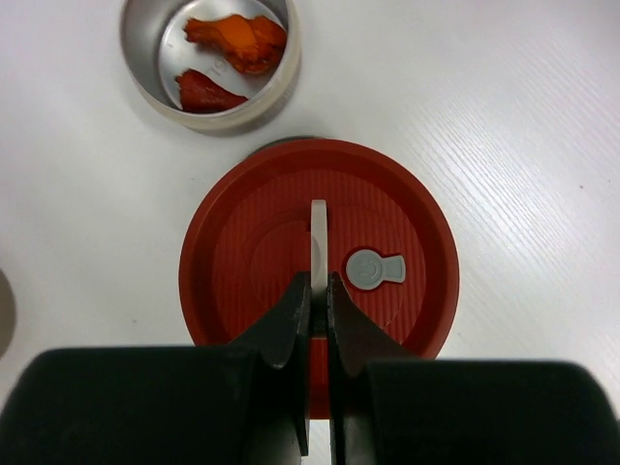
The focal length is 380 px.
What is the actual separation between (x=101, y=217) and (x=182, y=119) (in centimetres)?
11.5

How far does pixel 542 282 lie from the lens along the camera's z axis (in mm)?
283

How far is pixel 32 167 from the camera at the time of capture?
0.29 metres

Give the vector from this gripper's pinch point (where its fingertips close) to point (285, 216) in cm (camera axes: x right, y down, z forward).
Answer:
(-1.3, -2.6, 1.1)

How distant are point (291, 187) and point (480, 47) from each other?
8.33 inches

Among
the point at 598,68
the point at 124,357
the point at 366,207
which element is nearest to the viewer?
the point at 124,357

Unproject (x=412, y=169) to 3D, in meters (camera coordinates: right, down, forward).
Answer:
(0.073, -0.048, 0.283)

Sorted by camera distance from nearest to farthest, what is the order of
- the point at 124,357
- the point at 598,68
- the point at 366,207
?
the point at 124,357
the point at 366,207
the point at 598,68

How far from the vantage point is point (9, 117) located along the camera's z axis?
0.29 meters

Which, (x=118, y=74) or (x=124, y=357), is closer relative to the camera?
(x=124, y=357)

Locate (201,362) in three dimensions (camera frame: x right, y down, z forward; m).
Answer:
(-0.010, 0.012, 0.034)

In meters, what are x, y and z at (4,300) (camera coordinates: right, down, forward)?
(-0.241, 0.052, 0.290)

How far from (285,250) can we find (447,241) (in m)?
0.07

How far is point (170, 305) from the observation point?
0.959ft

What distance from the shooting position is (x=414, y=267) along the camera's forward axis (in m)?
0.15

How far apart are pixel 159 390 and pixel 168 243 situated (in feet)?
0.91

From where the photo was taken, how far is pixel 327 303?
4.37 inches

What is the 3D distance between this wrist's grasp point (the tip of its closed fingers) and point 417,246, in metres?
0.04

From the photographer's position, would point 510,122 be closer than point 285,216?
No

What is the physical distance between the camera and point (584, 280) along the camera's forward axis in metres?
0.28

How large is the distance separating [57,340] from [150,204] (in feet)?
0.43

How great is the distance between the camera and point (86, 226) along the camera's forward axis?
29.2 cm

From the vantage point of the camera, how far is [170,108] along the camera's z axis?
233mm

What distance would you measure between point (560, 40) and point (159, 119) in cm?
30.6

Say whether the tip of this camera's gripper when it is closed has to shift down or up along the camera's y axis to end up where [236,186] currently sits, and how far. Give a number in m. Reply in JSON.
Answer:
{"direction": "up", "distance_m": 0.039}

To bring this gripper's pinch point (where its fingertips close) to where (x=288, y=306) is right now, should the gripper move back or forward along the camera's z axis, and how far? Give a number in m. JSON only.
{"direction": "back", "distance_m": 0.044}

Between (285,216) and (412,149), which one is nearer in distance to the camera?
(285,216)
